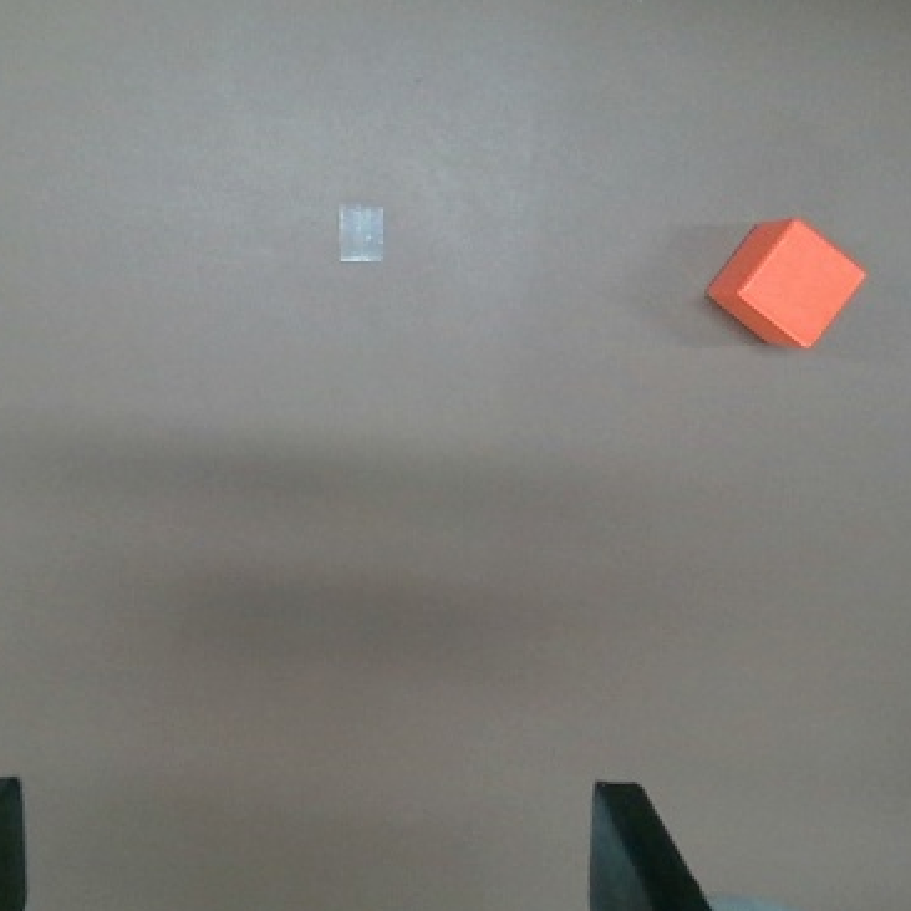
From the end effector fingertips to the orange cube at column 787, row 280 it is 42.5 centimetres.
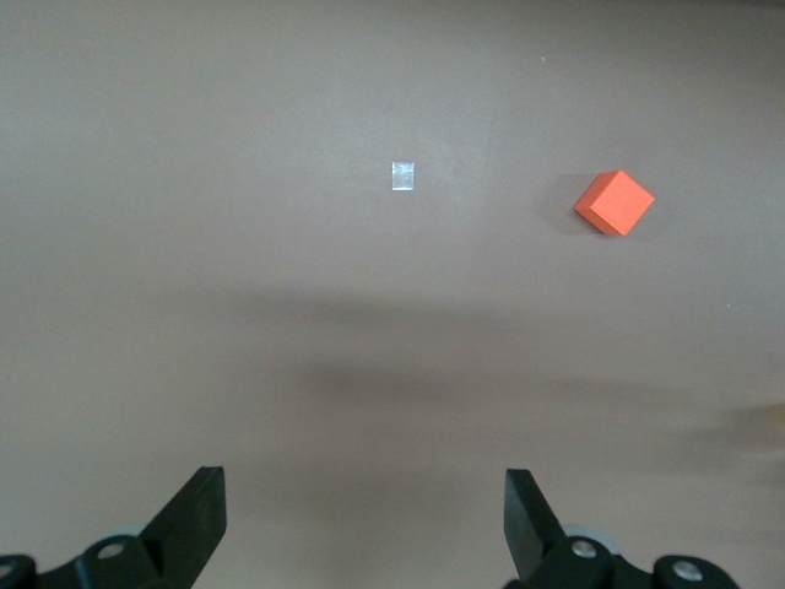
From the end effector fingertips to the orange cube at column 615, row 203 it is 43.5 centimetres.
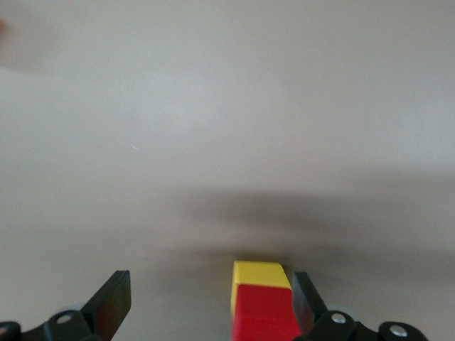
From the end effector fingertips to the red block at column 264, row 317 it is 7.6 centimetres.
